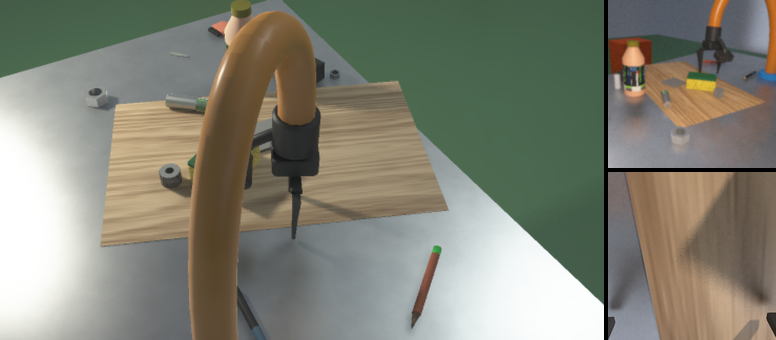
From this vantage point, how far off is the spot at pixel (705, 261), in inches? No need to be exact. Return JSON.
=> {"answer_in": 3}
Give me the range from the camera to the spot at pixel (760, 322). Report lengths in inches. No need to be exact. Return JSON.
=> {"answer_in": 4}
What's the z-distance of the spot at pixel (611, 275) from the camera, in inches? No need to be exact. Return JSON.
=> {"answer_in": 3}
Estimate the camera's range to the spot at pixel (726, 303). Report lengths in inches. No need to be exact. Return JSON.
=> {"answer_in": 4}
depth of the spot at pixel (728, 173)
Report lengths in inches. No need to be exact. Return JSON.
=> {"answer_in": 3}
Quick one: depth of the spot at pixel (665, 269), in inches? No need to be exact. Return JSON.
=> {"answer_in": 3}
The spot at pixel (730, 235) — depth, in inches? No need to be exact. Return JSON.
=> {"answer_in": 3}
Tell me how far it is between the spot at pixel (665, 269) and the spot at pixel (760, 322). Report lengths in inches. No need to be exact. Return JSON.
=> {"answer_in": 2}
